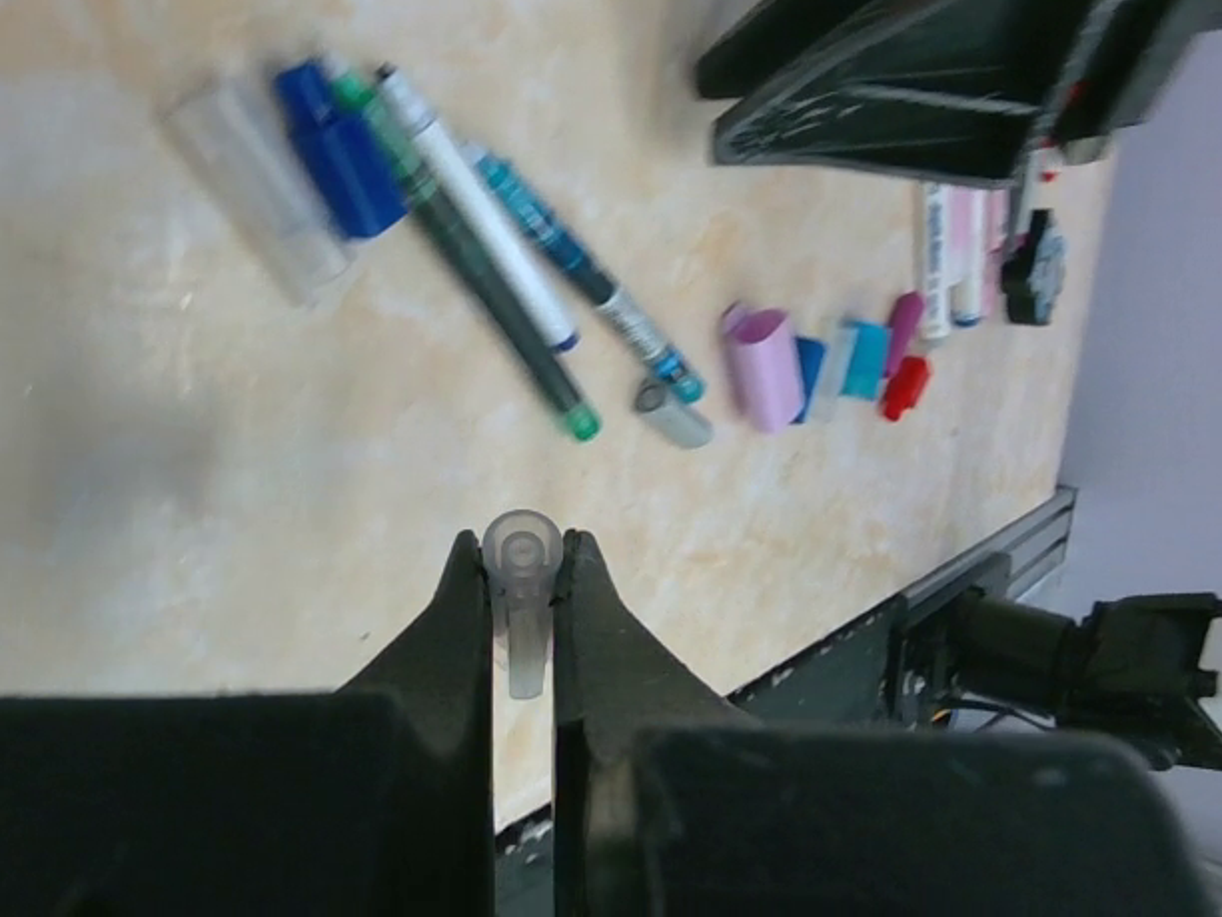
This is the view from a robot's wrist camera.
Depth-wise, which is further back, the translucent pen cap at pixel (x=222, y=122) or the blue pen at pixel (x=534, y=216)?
Probably the blue pen.
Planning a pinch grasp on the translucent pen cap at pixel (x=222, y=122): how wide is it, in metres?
Something like 0.016 metres.
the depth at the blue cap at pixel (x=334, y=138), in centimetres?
Maybe 16.1 centimetres.
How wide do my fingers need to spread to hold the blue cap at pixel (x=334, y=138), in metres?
Maybe 0.014 metres.
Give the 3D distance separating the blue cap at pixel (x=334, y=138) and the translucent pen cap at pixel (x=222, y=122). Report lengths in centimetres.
Roughly 2.0 centimetres in a straight line.
